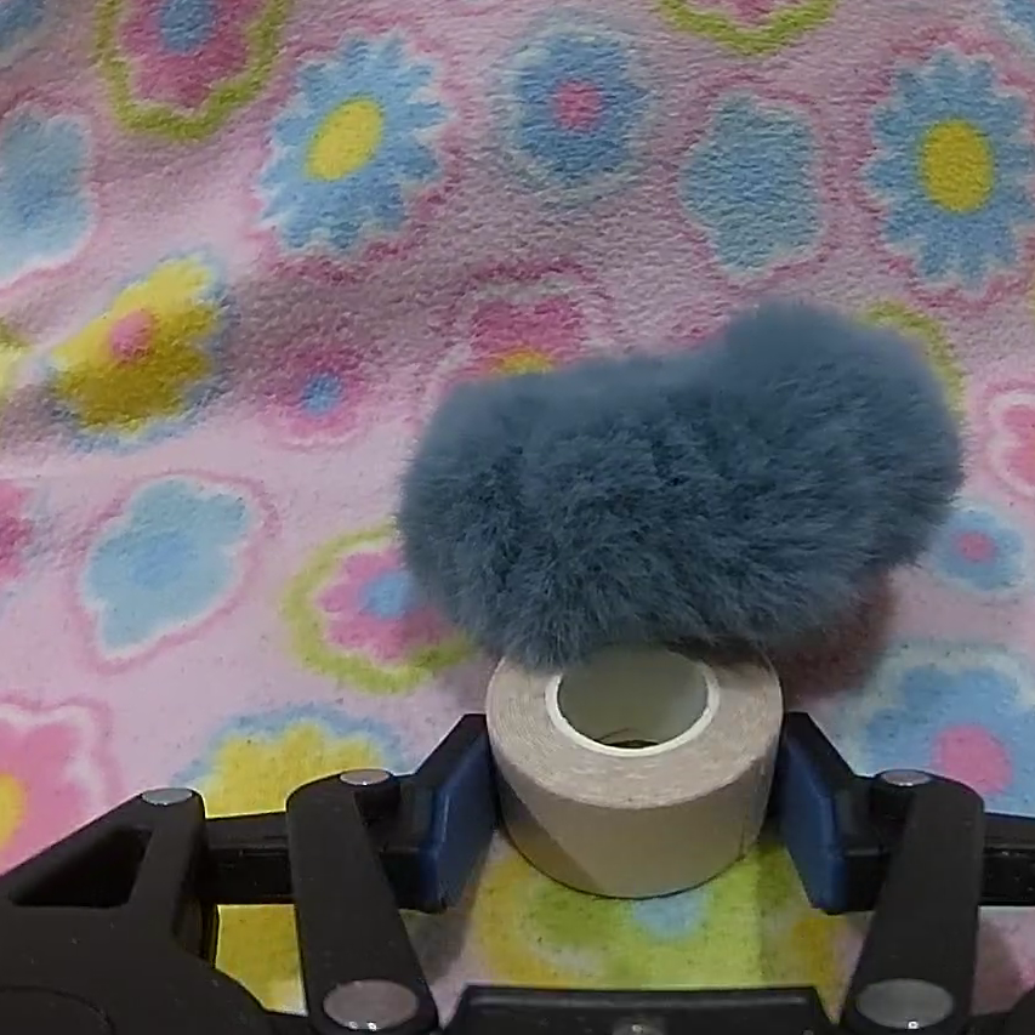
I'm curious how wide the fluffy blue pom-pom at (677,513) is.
The estimated width of the fluffy blue pom-pom at (677,513) is 52 millimeters.
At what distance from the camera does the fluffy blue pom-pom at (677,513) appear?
In this image, the depth of the fluffy blue pom-pom at (677,513) is roughly 134 millimeters.
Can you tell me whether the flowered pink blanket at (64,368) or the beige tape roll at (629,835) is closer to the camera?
The nearer to the camera, of the flowered pink blanket at (64,368) and the beige tape roll at (629,835), is the beige tape roll.
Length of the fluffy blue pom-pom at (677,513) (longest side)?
Along its longest axis, the fluffy blue pom-pom at (677,513) measures 100 millimeters.
